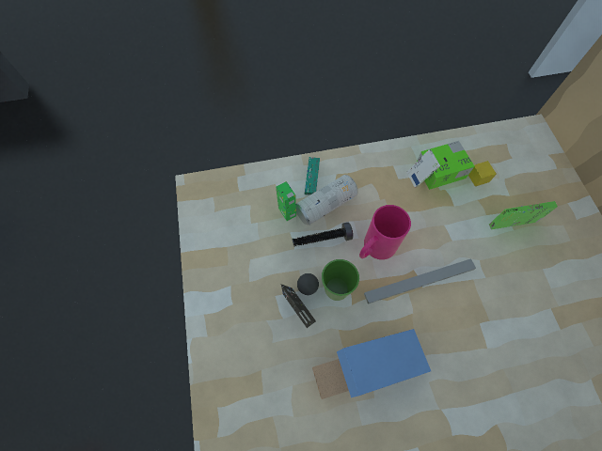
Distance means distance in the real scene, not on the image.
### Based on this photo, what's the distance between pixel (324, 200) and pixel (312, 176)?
9 centimeters

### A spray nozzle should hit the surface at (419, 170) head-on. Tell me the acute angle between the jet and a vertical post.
64 deg

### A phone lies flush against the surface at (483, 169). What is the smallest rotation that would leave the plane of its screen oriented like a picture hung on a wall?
89 deg

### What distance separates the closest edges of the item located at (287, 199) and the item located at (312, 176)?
4 centimeters

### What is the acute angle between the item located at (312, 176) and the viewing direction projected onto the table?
7 deg

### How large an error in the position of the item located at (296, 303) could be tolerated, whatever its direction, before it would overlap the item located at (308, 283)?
1 centimeter

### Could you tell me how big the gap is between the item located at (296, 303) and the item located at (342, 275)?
5 centimeters

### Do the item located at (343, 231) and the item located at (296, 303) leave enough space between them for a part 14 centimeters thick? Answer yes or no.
No

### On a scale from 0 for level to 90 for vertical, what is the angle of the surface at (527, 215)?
89 deg

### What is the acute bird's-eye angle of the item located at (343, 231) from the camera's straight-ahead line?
78 deg

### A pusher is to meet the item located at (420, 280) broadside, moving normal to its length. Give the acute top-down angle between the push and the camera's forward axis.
18 deg

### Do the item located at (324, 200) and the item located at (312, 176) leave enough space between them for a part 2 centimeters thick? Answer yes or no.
No

